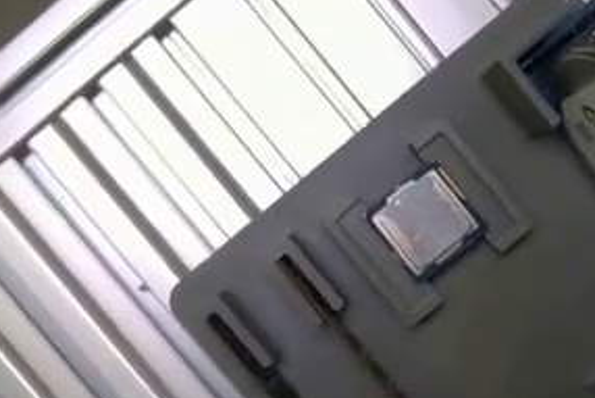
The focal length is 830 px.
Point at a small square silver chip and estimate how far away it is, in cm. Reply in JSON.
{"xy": [427, 224], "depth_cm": 32.9}
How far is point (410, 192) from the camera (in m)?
0.328
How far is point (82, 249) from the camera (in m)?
0.350
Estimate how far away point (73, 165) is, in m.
0.348
